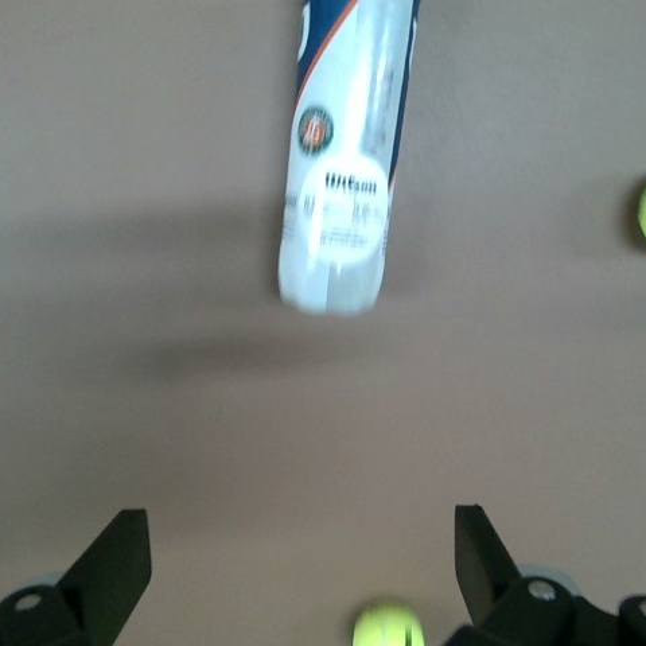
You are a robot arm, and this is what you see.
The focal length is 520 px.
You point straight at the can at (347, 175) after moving 0.019m to the right and 0.133m up.
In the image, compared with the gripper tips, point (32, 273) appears higher.
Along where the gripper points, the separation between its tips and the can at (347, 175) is 0.178m.
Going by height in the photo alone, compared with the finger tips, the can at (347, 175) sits higher.
